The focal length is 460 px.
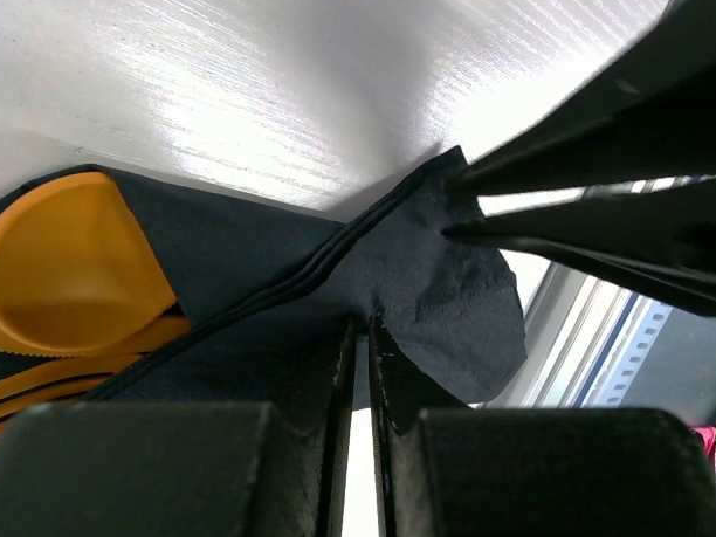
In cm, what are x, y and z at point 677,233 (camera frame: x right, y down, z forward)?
(5.7, -0.6, 8.0)

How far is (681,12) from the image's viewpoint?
82 mm

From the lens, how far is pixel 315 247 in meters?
0.133

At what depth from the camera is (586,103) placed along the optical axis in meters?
0.099

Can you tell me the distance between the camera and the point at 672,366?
1.212ft

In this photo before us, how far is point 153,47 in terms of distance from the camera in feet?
0.323

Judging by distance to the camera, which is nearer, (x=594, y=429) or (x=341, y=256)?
(x=594, y=429)

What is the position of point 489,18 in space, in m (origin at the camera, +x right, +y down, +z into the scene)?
(0.041, -0.079, 0.142)

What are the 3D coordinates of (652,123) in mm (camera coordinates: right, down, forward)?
(61, -30, 94)

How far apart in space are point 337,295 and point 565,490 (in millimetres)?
111

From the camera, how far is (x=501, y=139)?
167 millimetres

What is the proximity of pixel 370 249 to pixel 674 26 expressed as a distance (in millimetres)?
89

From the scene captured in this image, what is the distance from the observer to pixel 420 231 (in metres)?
0.151

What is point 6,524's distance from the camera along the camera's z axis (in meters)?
0.030

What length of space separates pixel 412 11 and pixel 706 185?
8.9cm

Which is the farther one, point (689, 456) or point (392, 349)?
point (392, 349)

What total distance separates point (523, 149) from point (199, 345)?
9.8 centimetres

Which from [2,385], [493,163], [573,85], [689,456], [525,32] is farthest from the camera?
[573,85]

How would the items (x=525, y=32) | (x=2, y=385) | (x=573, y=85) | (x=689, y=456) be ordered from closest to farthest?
1. (x=689, y=456)
2. (x=2, y=385)
3. (x=525, y=32)
4. (x=573, y=85)

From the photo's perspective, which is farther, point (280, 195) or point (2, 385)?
point (280, 195)

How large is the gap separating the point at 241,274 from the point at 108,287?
3.2 cm

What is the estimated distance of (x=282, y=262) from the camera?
0.128 metres
